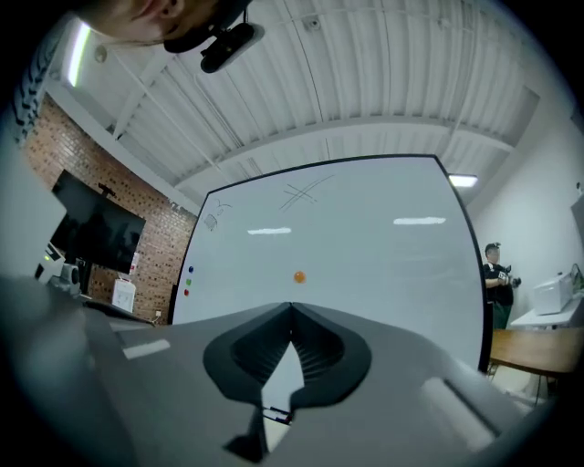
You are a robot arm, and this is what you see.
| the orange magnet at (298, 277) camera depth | 0.387 m |
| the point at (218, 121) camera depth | 1.441 m |
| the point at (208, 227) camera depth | 0.640 m |
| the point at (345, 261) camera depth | 0.363 m |
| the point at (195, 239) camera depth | 0.643 m |
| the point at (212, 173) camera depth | 2.113 m |
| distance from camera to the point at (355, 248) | 0.367 m |
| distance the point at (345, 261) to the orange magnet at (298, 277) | 0.140 m |
